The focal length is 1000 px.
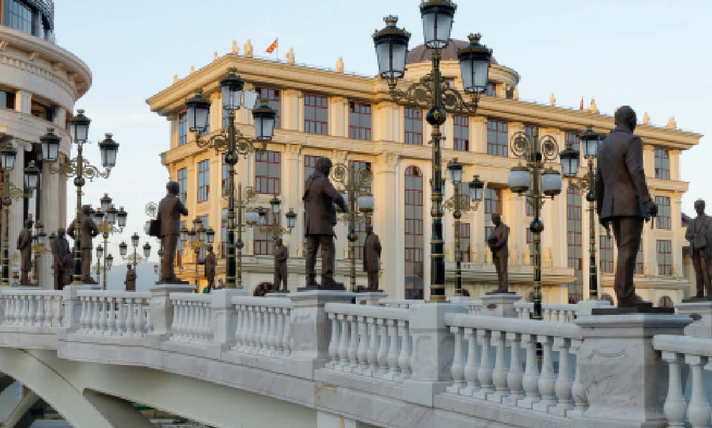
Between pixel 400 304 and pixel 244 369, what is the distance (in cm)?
231

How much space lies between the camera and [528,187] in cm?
1493

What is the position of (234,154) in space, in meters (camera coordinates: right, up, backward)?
(-1.63, 0.79, -13.23)

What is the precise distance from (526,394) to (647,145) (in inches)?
2344

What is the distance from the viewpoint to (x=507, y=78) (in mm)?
58093

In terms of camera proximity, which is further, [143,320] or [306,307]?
[143,320]

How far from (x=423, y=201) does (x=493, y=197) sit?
5434 millimetres

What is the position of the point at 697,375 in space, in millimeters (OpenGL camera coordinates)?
(1988, -945, -5906)

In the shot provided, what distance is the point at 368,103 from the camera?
177 ft

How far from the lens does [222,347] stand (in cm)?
1187

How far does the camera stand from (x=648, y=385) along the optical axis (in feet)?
20.3

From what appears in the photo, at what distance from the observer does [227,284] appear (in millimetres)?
12684

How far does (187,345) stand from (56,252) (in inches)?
336

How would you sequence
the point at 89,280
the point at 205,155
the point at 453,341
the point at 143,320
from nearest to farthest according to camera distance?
1. the point at 453,341
2. the point at 143,320
3. the point at 89,280
4. the point at 205,155

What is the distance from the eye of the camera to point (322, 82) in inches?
2033

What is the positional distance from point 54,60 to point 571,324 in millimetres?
52913

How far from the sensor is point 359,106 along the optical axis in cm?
5385

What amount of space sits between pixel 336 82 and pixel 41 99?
55.7 ft

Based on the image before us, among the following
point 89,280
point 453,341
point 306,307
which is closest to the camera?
point 453,341

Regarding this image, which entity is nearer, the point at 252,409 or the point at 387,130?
the point at 252,409

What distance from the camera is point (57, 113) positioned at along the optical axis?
188 ft

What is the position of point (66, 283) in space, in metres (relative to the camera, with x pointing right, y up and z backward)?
(-5.99, -1.45, -20.36)

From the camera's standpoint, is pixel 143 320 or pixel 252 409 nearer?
pixel 252 409
